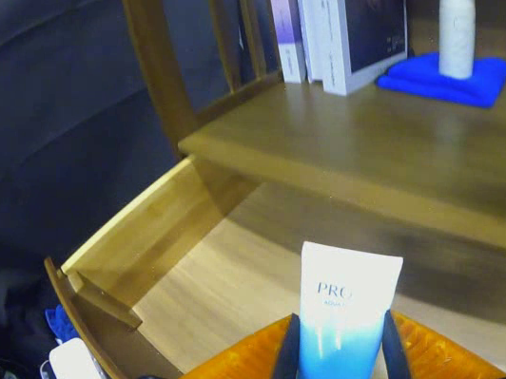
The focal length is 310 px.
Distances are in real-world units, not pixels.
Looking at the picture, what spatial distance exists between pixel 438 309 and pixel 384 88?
28.6 centimetres

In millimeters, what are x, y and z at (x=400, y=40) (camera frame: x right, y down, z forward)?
(190, -243, 352)

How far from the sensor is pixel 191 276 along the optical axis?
0.325 metres

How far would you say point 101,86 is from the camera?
0.733 metres

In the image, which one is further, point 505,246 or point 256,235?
point 256,235

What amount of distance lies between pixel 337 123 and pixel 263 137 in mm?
74

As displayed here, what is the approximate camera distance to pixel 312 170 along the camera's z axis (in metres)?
0.234

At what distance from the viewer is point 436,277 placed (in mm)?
240

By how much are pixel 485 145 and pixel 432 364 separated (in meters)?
0.214

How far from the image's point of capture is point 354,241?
307mm

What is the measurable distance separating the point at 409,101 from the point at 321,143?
129 mm

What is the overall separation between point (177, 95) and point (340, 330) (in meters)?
0.285

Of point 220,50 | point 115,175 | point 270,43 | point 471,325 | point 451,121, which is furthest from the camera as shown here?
point 115,175

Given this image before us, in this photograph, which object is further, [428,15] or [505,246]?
[428,15]

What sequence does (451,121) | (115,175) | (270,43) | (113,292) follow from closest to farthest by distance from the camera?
(451,121) → (113,292) → (270,43) → (115,175)

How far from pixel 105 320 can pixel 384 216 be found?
0.252 m

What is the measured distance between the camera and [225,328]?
261 millimetres

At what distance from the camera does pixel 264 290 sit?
285mm

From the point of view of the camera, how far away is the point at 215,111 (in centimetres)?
35.6

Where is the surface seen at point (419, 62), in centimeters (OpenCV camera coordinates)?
(20.5, -19.5, 33.1)

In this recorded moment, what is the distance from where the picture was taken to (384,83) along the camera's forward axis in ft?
1.063

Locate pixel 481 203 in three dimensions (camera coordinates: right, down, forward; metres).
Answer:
(0.143, 0.010, 0.158)

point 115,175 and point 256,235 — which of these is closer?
point 256,235
